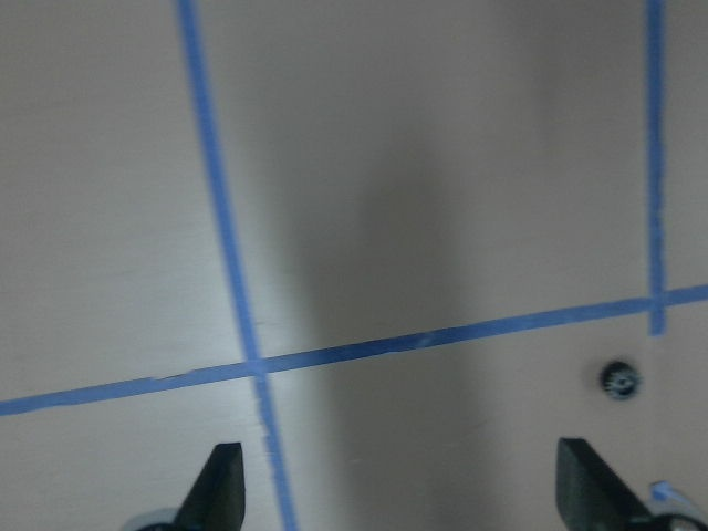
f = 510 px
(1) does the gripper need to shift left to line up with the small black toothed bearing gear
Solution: no
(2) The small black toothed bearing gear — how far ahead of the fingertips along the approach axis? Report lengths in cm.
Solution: 15.2 cm
